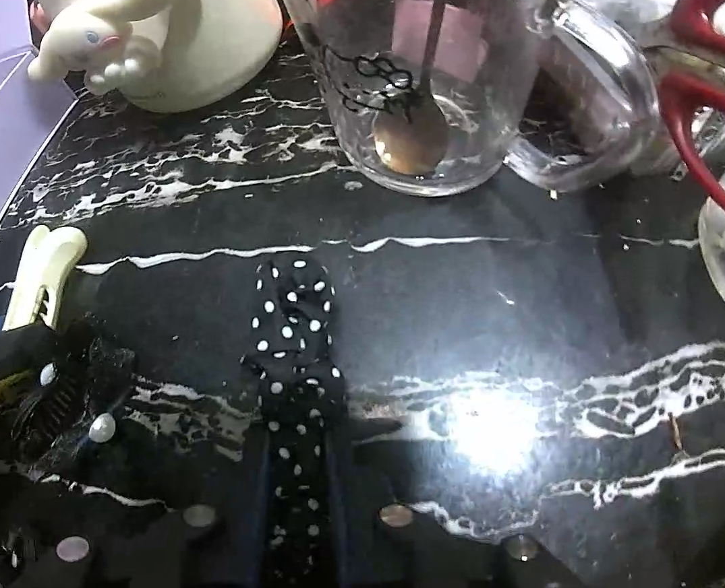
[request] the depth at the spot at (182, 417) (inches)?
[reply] Roughly 5.4 in.
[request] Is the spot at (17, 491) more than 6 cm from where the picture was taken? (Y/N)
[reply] Y.
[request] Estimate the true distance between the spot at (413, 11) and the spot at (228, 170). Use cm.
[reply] Roughly 12.3 cm.
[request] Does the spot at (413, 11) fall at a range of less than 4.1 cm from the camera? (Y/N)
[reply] N.
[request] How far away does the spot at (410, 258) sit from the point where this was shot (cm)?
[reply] Roughly 15.2 cm.
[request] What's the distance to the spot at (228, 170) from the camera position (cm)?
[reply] Roughly 17.5 cm.
